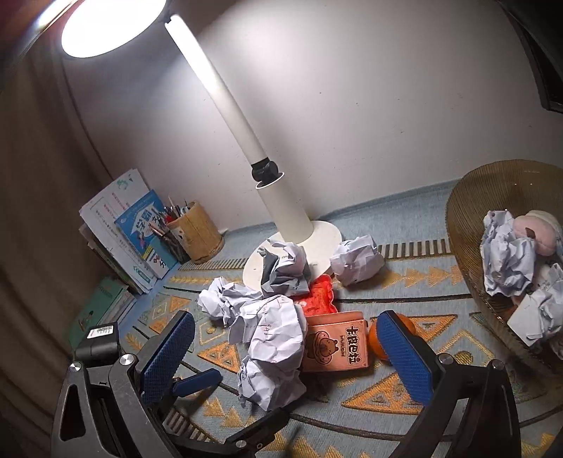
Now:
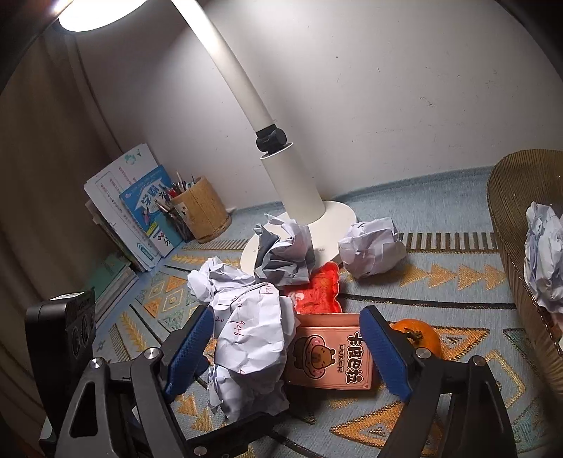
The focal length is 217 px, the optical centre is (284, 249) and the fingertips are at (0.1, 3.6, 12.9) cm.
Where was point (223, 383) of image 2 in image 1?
[253, 377]
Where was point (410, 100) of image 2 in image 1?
[384, 129]
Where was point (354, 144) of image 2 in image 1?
[335, 170]
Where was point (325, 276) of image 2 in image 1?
[321, 285]
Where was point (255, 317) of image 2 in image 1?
[278, 320]
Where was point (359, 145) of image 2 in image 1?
[340, 170]
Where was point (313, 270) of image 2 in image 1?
[310, 281]
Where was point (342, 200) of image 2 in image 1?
[327, 219]
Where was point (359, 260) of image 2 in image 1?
[347, 271]
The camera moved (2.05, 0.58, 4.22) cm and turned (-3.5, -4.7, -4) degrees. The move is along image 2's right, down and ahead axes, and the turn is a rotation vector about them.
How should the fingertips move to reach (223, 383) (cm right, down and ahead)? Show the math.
Match in image 1: (253, 377)
Lens distortion: too large to triangulate
Depth ≈ 11.1 cm
Right of the camera ≈ -3.7 cm
Down from the camera ≈ 8.2 cm
From the fingertips = (right, down, depth) - fingertips = (-3.7, 8.2, 11.1) - (0.1, 3.6, 12.9) = (-3.8, 4.6, -1.8) cm
Between the fingers? no
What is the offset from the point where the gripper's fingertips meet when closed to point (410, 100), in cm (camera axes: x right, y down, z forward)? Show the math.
Match in image 1: (384, 129)
Lens distortion: too large to triangulate
Depth ≈ 16.9 cm
Right of the camera ≈ 14.1 cm
Down from the camera ≈ -16.6 cm
From the fingertips = (right, down, depth) - fingertips = (14.1, -16.6, 16.9) - (0.1, 3.6, 12.9) = (14.0, -20.2, 4.0) cm
Between the fingers? no
